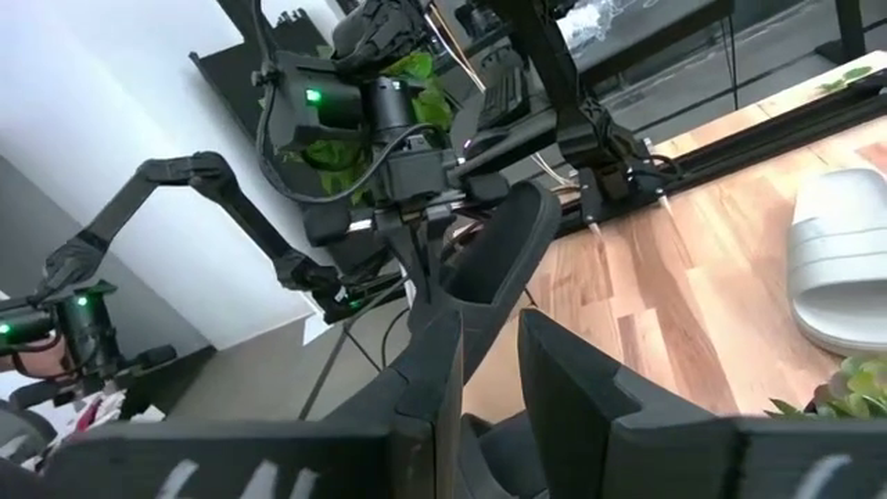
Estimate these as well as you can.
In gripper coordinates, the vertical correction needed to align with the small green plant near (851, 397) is 5.0 inches down.
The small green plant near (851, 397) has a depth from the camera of 10.9 inches.
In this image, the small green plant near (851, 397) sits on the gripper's right.
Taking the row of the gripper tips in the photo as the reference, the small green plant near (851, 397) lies below it.
